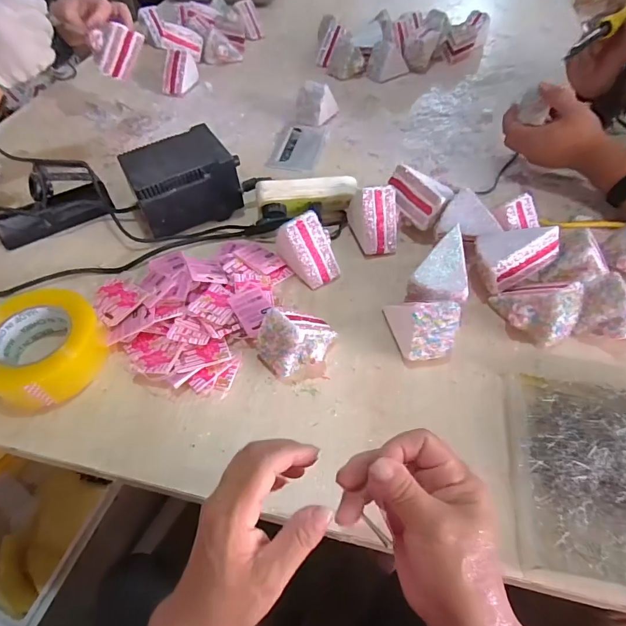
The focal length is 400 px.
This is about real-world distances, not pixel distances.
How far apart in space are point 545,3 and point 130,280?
6.433ft

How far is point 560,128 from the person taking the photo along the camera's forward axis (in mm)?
659

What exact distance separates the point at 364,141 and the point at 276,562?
0.77 meters

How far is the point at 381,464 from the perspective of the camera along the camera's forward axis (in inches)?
9.39

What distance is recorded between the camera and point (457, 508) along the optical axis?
0.746 feet

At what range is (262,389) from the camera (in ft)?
1.40

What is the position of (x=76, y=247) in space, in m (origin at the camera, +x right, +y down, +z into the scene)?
(-0.354, -0.095, 0.590)

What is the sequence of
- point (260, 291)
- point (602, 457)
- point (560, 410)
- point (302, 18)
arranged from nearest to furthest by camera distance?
1. point (602, 457)
2. point (560, 410)
3. point (260, 291)
4. point (302, 18)

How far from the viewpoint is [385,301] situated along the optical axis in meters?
0.52

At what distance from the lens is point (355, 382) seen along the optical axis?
44.0cm

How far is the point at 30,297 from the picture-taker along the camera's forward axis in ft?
1.47

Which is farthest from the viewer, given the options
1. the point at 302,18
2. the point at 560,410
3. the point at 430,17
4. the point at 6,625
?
the point at 302,18

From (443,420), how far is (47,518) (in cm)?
91.3

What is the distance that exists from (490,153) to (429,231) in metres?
0.31

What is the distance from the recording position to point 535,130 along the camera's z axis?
677 millimetres

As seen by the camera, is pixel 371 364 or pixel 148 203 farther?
pixel 148 203

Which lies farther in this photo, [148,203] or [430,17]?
[430,17]

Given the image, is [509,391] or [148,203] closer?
[509,391]

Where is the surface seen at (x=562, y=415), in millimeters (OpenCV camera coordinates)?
(253, 107, 408)

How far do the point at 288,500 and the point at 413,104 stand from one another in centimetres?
88.2

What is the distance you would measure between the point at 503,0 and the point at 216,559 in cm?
211.4

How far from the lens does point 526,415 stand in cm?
41.6

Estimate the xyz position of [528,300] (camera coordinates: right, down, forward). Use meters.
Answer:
(0.245, -0.010, 0.471)
